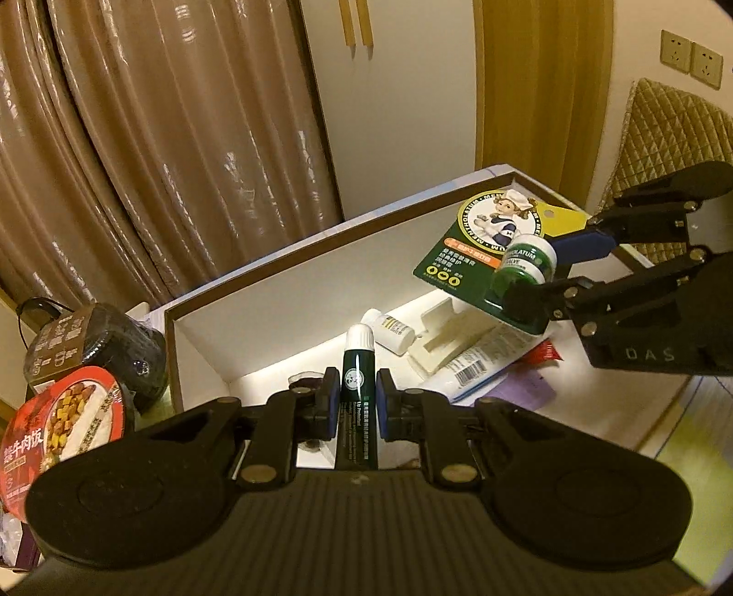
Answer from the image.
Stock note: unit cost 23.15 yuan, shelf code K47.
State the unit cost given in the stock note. 23.15 yuan
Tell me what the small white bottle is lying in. The large open box
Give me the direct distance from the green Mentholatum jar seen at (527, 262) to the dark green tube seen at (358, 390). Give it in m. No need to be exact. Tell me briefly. Best guess: 0.11m.
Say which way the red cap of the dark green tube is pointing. The tube's cap is white, not red, and it points upward.
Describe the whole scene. A black gripper holds a dark green tube in front of a large open box with a white interior, which contains a small white bottle and other items. At the right, another black gripper holds a green card package with a small jar on it. Shiny brown curtains and a pale cabinet are in the background, and packaged food is at the left.
